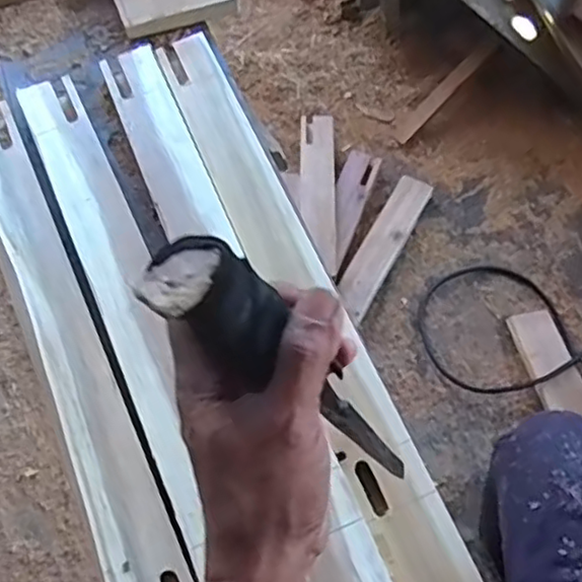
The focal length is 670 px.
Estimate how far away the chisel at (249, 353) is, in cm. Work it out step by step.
Endpoints: (148, 262), (404, 475)
True span: about 17.6 cm
Span in pixels = sqrt((404 - 148)^2 + (475 - 262)^2) = 333 px
Depth = focal length * true span / span in pixels = 670 * 17.6 / 333 = 35.4 cm
